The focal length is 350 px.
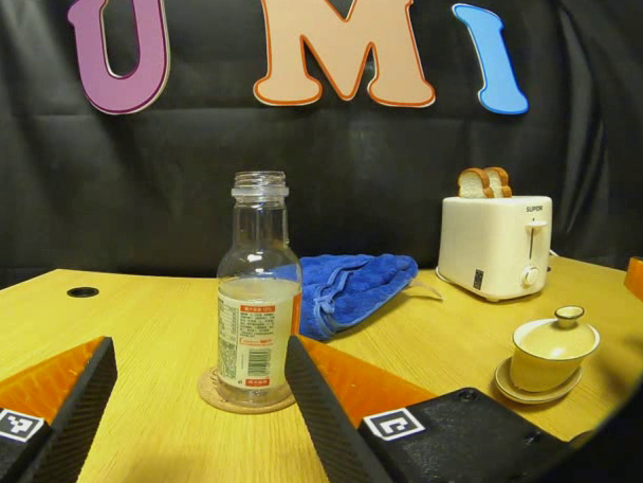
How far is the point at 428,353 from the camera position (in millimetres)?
317

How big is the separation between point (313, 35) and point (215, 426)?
0.586 meters

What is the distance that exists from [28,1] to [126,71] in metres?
0.347

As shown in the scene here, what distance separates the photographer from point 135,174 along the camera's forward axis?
1.568 feet

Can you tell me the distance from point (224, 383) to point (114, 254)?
423 mm

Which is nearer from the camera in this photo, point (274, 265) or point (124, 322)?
point (274, 265)

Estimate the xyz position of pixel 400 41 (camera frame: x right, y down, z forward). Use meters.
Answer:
(0.175, -0.377, 0.497)

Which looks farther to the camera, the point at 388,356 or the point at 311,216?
the point at 311,216

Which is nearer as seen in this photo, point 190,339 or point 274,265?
point 274,265

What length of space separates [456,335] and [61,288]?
1.829 feet

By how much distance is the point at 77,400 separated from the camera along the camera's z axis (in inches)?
3.07

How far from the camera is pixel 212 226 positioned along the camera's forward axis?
533 mm

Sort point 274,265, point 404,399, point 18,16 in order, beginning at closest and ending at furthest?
point 404,399 < point 274,265 < point 18,16

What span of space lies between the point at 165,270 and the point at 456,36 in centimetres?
76.5

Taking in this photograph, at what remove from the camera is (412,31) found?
50.2 cm

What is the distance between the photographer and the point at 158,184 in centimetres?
49.1

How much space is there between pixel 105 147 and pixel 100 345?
0.482m

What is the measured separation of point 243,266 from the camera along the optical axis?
20.1 cm

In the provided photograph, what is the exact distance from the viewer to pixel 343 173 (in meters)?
0.540

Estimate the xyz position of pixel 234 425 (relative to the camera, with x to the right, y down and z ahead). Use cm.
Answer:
(-4.6, 14.8, 20.2)

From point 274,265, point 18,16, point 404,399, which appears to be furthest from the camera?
point 18,16

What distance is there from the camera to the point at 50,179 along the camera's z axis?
1.432 feet

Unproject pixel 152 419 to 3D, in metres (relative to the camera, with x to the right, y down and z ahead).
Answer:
(-0.102, 0.149, 0.188)
